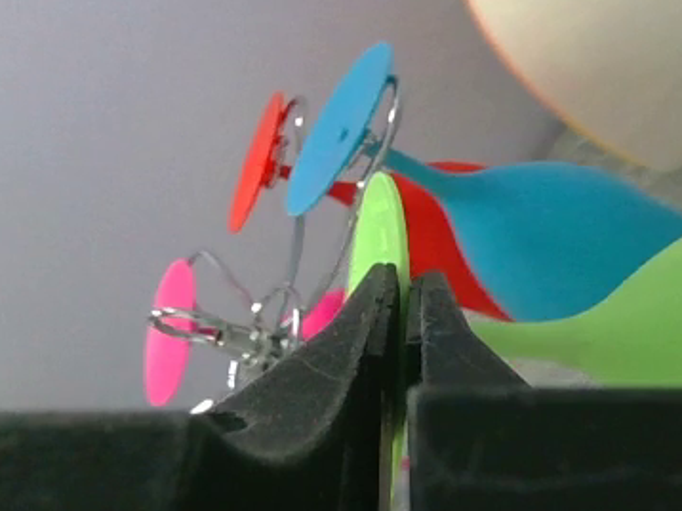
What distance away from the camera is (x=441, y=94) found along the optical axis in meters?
0.734

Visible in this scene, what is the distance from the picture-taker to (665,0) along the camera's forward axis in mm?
385

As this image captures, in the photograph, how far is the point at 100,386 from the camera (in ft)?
2.723

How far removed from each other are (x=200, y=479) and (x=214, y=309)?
78.6 centimetres

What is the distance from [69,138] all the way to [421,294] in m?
0.628

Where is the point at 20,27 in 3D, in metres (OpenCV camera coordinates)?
(-0.261, -0.187, 0.635)

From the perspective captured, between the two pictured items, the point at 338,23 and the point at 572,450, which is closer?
the point at 572,450

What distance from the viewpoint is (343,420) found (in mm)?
76

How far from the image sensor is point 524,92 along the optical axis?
748 mm

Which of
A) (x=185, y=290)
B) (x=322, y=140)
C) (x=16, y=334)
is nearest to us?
(x=322, y=140)

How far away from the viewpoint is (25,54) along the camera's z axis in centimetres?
64.6

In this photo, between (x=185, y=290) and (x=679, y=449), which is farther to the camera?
(x=185, y=290)

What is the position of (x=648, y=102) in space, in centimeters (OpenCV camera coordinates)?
(18.7, -9.3, 43.2)

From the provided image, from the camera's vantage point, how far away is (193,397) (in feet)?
2.853

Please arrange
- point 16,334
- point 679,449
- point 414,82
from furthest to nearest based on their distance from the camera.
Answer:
point 16,334, point 414,82, point 679,449

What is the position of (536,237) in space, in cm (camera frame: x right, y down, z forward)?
(7.7, -0.7, 29.0)

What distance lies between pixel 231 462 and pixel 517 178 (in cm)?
27.0

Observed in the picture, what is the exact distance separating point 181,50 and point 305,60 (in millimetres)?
109

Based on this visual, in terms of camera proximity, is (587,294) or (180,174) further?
(180,174)

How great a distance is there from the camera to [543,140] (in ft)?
2.561

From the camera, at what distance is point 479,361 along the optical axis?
0.094 meters

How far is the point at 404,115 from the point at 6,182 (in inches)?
14.43

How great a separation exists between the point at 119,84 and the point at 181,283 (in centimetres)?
33.7
